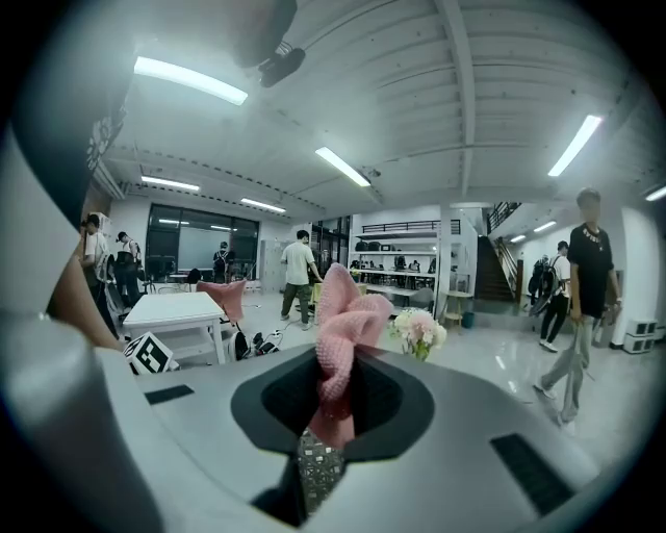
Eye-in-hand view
Is point (204,347) less than 0.3 m out from the lens?
1: Yes
2: No
2
Could you check which is nearer to the camera, point (457,335) or point (335,187)?
1: point (335,187)
2: point (457,335)
2
Depth reading at point (441,174)?
1: 1.30 m
2: 2.23 m
3: 3.85 m
4: 0.75 m
2
